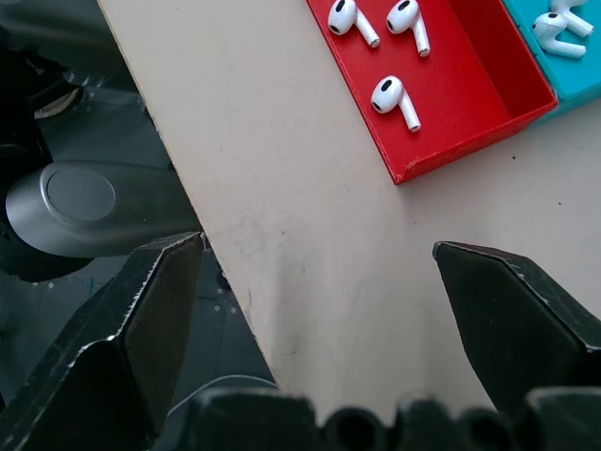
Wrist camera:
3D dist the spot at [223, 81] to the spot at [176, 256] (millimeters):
152
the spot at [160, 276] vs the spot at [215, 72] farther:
spot at [215, 72]
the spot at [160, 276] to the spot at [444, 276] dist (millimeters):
73
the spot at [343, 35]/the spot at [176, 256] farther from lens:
spot at [343, 35]
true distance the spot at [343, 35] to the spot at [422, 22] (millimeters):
41
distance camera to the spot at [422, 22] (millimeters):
193
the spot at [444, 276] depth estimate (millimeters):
102
